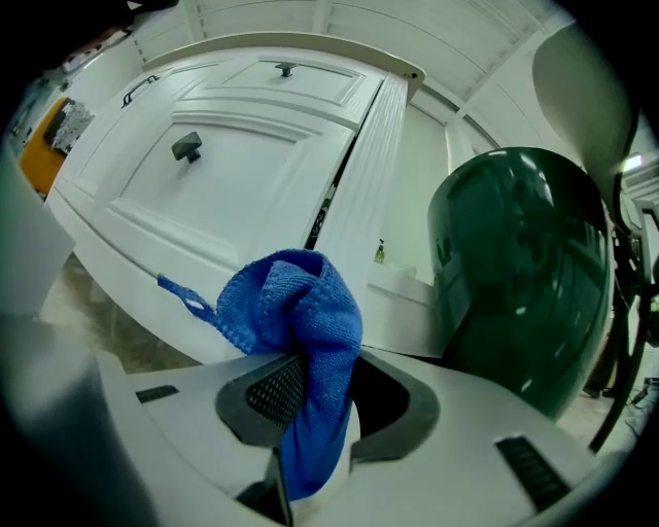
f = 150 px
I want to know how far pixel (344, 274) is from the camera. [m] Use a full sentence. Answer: From where the picture was taken, pixel (344, 274) is about 0.118 metres away.
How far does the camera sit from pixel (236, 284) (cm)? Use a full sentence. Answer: The estimated depth of pixel (236, 284) from the camera is 10.1 centimetres.
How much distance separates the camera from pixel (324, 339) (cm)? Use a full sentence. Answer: The camera sees pixel (324, 339) at a depth of 8.3 centimetres.
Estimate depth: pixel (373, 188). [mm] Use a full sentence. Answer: Measured from the camera, pixel (373, 188) is 132 millimetres away.
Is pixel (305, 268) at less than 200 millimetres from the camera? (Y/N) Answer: Y
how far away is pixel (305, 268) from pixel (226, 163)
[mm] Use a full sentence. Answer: The Euclidean distance from pixel (226, 163) to pixel (305, 268) measures 134 millimetres.
